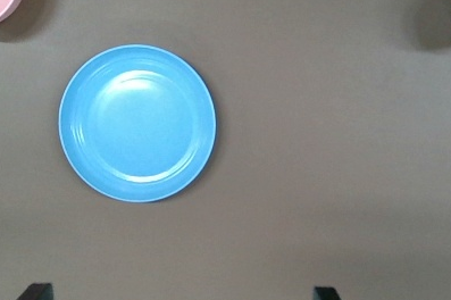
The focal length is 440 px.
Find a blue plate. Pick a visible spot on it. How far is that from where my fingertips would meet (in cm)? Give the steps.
Where the fingertips would meet: at (187, 297), depth ≈ 16.4 cm
Blue plate: at (136, 109), depth ≈ 57.1 cm
Ahead = object depth − fingertip depth = 57.1 − 16.4 = 40.7 cm
Right of the fingertips ≈ -9.2 cm
Down from the fingertips ≈ -9.5 cm
Straight-line distance = √(ahead² + right² + down²) = √(40.7² + (-9.2)² + (-9.5)²) = 42.8 cm
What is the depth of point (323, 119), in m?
0.57
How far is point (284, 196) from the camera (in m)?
0.58
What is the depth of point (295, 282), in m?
0.59
